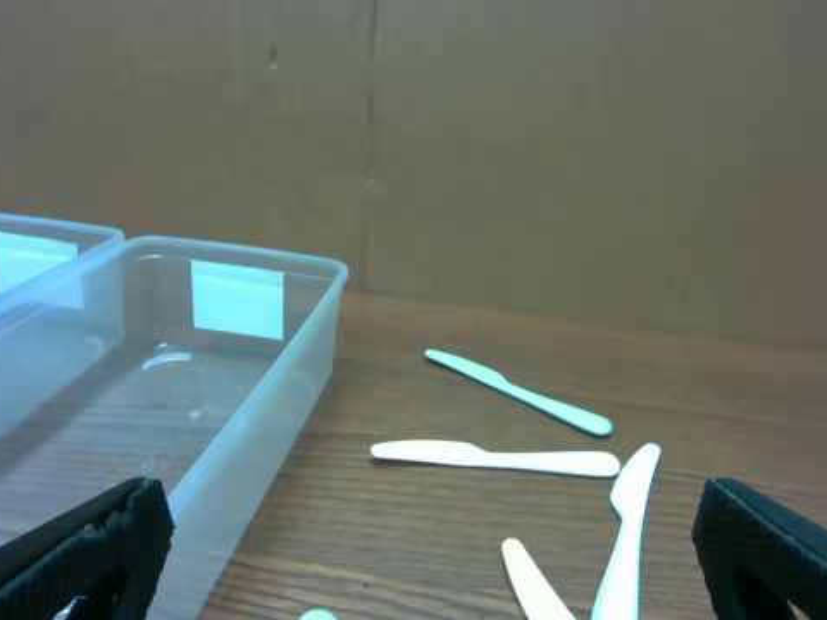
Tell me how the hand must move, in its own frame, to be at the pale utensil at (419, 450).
0.5 cm left, 18.7 cm down, 24.8 cm forward
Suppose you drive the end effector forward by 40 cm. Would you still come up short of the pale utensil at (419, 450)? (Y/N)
N
